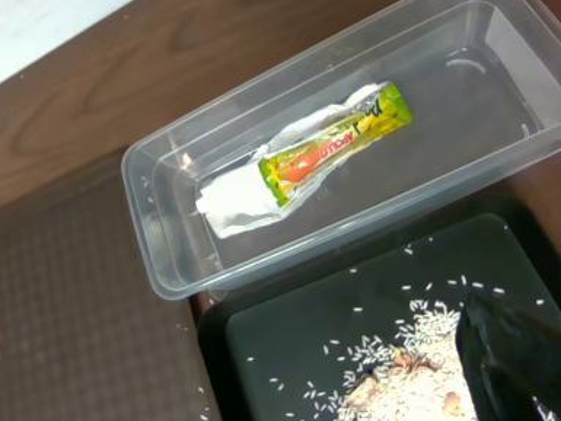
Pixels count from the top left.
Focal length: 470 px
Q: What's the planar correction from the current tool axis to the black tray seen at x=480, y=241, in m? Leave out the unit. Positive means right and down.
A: 0.202, 0.140
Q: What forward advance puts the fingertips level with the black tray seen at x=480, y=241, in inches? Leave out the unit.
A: 9.2
